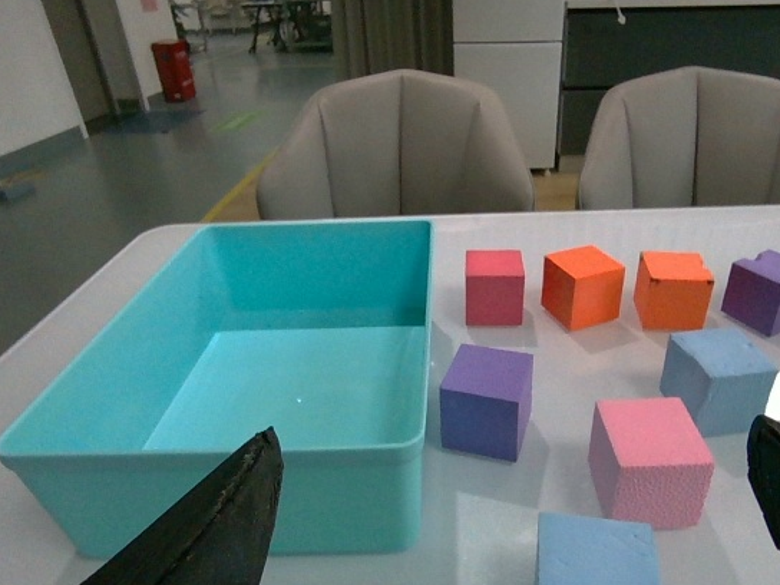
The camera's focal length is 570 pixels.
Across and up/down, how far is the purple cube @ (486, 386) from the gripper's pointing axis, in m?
right: 0.020 m / down: 0.188 m
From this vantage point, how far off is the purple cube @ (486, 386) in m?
roughly 0.410 m
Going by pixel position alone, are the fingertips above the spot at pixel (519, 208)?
no
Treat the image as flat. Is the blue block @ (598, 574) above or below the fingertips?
below
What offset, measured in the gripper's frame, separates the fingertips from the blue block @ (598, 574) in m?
right: 0.067 m / down: 0.189 m / forward: 0.100 m
